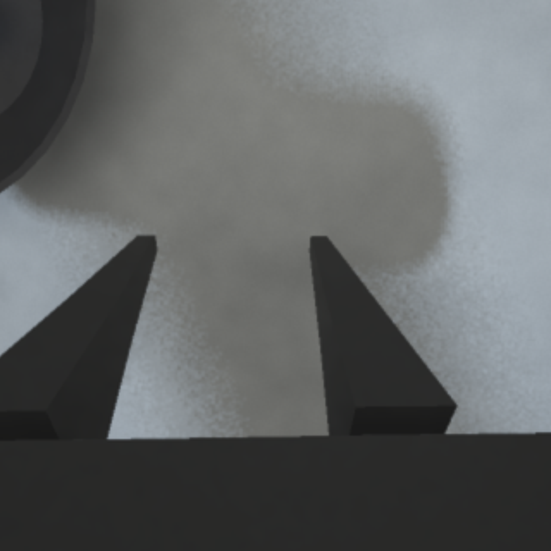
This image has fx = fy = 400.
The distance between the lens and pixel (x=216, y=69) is 5 inches.
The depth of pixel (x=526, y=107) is 5 inches.
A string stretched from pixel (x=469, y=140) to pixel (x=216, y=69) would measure 4 inches.
